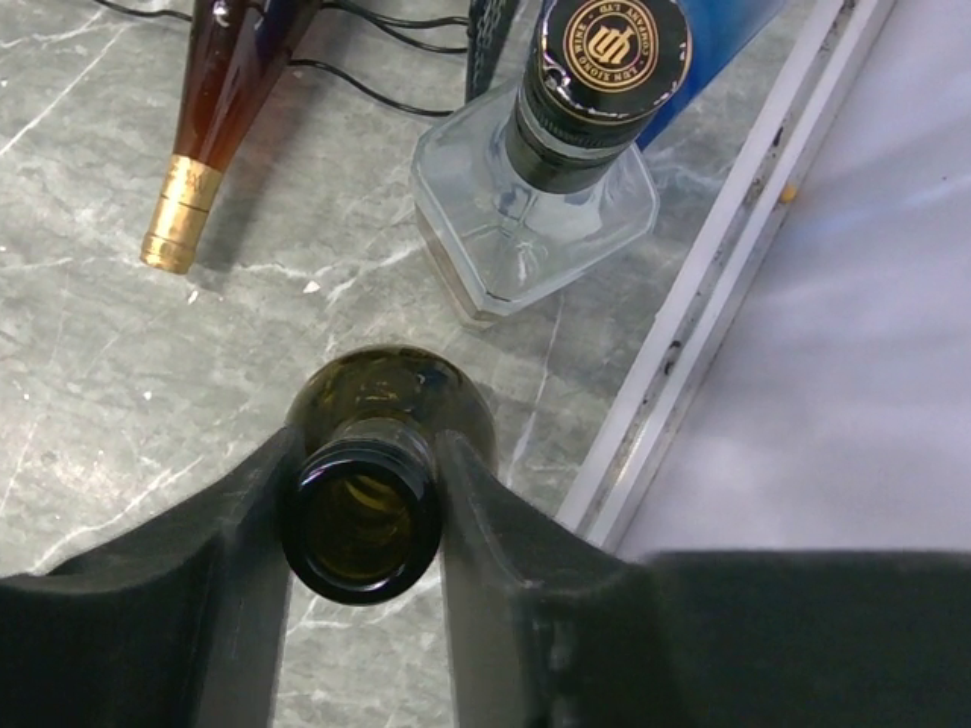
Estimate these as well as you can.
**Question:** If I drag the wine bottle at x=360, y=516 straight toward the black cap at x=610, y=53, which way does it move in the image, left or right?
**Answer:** right

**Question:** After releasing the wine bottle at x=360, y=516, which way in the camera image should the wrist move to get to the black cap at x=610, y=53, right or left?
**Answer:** right

